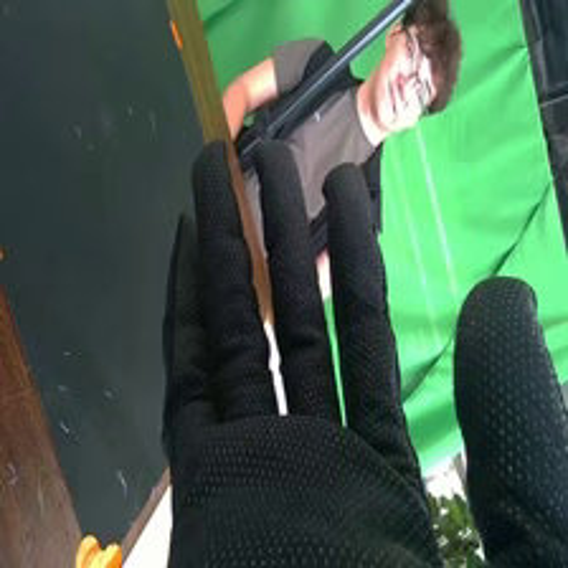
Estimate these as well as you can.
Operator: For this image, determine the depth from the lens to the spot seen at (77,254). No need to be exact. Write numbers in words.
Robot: Seven inches
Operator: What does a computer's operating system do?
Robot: It manages the computer's hardware and lets other programs run on it.
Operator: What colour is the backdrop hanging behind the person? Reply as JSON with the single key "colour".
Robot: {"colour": "green"}
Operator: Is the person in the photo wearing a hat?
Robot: No, the person isn't wearing a hat.
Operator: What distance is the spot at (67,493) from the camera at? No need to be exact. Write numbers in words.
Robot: Six inches
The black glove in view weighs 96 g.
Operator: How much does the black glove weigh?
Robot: The black glove weighs 96 g.
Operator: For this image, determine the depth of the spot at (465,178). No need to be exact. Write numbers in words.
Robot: Fifty-two inches
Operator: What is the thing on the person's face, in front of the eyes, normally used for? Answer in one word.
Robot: Seeing
